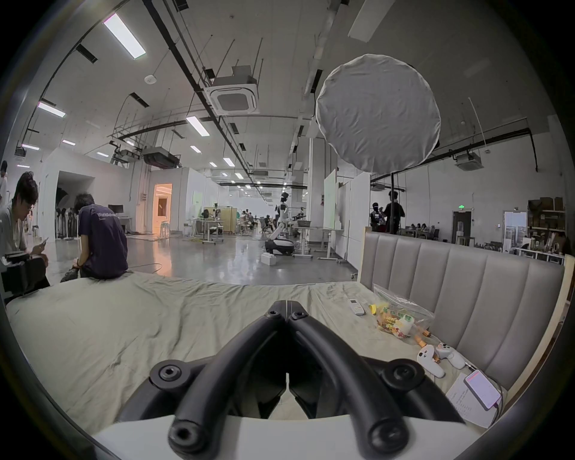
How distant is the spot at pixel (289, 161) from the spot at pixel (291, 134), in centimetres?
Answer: 134.9 centimetres
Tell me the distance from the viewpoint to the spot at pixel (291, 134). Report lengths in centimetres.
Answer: 642.8 centimetres
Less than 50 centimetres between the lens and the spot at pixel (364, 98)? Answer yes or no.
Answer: no
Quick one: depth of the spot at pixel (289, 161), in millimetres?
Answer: 7450 millimetres
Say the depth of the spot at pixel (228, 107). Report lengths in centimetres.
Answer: 286.0 centimetres
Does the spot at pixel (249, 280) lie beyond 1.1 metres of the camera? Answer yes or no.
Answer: yes
